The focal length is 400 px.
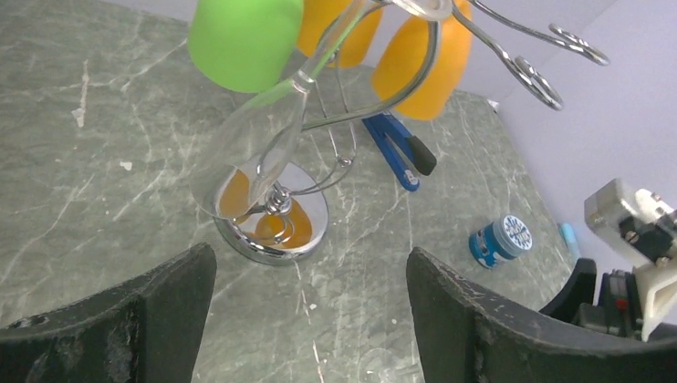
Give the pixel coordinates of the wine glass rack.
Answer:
(255, 247)

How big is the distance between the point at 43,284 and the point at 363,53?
0.365 meters

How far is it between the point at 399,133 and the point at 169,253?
15.25 inches

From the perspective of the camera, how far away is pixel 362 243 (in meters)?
0.531

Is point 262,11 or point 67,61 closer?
point 262,11

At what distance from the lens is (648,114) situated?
2.414 ft

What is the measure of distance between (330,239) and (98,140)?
29.1cm

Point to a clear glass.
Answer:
(255, 151)

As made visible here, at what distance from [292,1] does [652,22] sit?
0.779 metres

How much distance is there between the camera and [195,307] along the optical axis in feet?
0.406

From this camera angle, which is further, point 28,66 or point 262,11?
point 28,66

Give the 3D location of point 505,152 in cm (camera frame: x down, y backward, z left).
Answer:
(-8.3, -86.1, -36.1)

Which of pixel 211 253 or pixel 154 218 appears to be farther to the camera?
pixel 154 218

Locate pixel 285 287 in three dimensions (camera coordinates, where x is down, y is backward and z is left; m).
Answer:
(0.109, -0.440, 0.061)

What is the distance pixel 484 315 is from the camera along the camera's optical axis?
0.269ft

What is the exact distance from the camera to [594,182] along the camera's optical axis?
2.638 feet

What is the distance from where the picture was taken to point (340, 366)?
42.3 centimetres

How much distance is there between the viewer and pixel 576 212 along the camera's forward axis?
32.66 inches

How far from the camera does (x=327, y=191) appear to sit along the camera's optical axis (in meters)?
0.548
